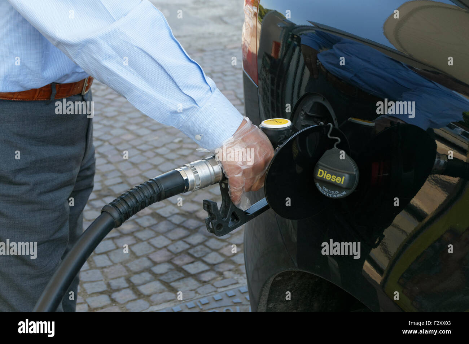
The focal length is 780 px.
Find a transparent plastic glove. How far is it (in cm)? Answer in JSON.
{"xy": [245, 161], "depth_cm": 139.6}
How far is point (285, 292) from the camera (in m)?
1.690
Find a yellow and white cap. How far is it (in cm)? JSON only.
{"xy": [276, 123], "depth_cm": 142.3}
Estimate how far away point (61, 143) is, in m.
1.694
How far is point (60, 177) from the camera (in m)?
1.706
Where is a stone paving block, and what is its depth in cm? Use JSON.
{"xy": [185, 284], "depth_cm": 254.6}
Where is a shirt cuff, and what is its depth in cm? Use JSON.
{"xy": [213, 122], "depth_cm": 139.7}
